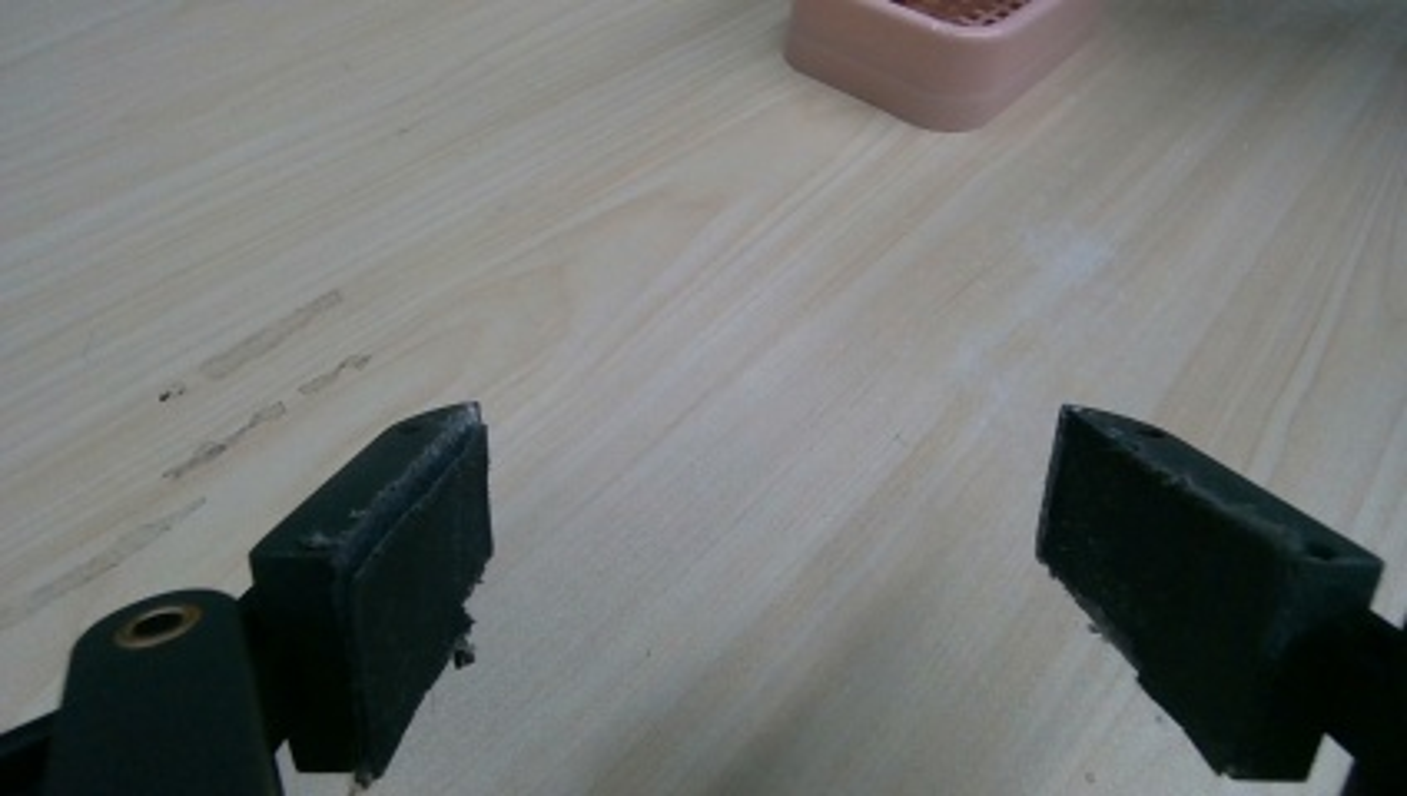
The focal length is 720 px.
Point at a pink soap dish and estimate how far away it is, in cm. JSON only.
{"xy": [940, 58], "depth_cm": 23.8}
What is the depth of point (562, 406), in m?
0.18
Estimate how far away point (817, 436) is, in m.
0.18
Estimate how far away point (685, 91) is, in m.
0.27
